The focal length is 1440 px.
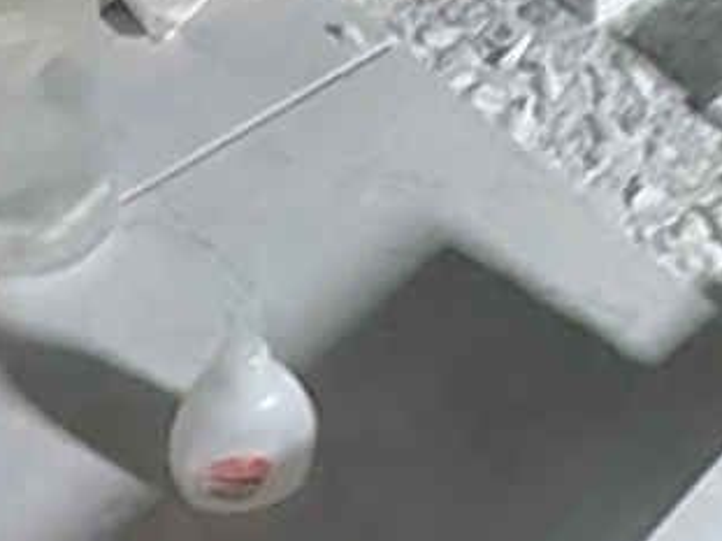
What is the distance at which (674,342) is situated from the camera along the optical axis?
1.717ft

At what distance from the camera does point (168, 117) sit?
568 mm

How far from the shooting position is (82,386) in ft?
1.62

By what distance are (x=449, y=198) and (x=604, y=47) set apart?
0.12 m

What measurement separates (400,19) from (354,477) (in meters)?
0.23

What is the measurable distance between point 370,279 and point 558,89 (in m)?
0.14

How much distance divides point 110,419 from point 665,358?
0.641 feet

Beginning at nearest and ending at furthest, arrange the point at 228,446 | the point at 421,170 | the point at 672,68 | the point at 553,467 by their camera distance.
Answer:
the point at 228,446 < the point at 553,467 < the point at 421,170 < the point at 672,68

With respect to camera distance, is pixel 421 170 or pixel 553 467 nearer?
pixel 553 467

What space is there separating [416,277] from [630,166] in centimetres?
11.1

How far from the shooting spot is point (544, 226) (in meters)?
0.56

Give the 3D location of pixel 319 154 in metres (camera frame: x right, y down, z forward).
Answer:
(-0.017, -0.046, 0.568)

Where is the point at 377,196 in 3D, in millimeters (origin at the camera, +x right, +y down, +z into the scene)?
(6, -29, 556)

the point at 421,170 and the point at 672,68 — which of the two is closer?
the point at 421,170

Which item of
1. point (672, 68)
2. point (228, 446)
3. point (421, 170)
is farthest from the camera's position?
point (672, 68)

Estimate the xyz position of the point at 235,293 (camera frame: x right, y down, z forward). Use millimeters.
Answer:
(-46, 8, 524)

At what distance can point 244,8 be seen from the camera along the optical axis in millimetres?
604

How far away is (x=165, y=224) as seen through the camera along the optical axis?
538 millimetres

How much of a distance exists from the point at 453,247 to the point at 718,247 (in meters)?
0.10

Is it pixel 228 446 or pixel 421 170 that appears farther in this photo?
pixel 421 170

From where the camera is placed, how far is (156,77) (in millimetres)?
581

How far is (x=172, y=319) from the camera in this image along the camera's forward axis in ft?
1.69

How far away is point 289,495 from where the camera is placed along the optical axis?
1.548ft
